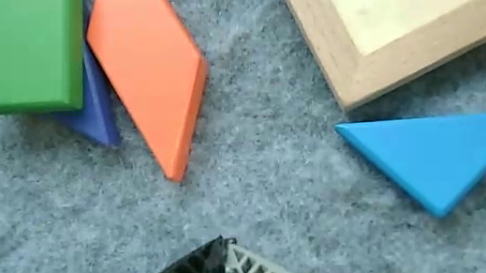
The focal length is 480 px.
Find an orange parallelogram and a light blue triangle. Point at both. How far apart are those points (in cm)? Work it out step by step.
Orange parallelogram: pixel (146, 48), depth ≈ 12.9 cm
Light blue triangle: pixel (440, 143), depth ≈ 11.3 cm
Difference in the image plane ≈ 7.7 cm
Depth difference = 12.9 - 11.3 = 1.6 cm
Total distance = sqrt(difference in the image plane^2 + depth difference^2) = sqrt(7.7^2 + 1.6^2) = 7.9 cm
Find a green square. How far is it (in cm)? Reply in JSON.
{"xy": [16, 44], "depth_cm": 12.8}
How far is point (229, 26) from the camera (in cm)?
13.3
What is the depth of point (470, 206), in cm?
11.9
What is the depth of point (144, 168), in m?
0.136
